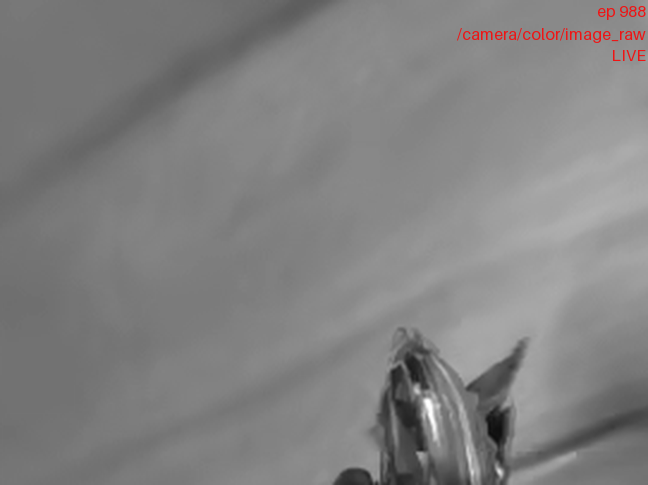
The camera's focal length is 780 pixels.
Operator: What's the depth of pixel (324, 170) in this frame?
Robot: Seen from the camera, pixel (324, 170) lies at a depth of 0.378 m.
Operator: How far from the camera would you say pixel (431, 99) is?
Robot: From the lens, pixel (431, 99) is about 0.359 m away.
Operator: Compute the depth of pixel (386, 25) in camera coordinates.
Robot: Pixel (386, 25) lies at roughly 0.374 m from the camera.
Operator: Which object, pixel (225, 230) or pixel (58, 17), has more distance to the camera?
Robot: From the camera's viewpoint, the farther of pixel (225, 230) and pixel (58, 17) is pixel (225, 230).
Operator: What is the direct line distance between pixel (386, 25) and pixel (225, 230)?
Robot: Between pixel (386, 25) and pixel (225, 230), the distance is 0.129 m.
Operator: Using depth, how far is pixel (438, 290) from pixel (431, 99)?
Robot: The direct distance between pixel (438, 290) and pixel (431, 99) works out to 0.089 m.
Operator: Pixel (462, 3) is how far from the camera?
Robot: Pixel (462, 3) is at a depth of 0.359 m.
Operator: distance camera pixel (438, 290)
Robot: From where the picture was taken, pixel (438, 290) is about 0.347 m away.
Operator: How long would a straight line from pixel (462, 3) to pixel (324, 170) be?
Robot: Taking depth into account, pixel (462, 3) and pixel (324, 170) are 0.103 m apart.
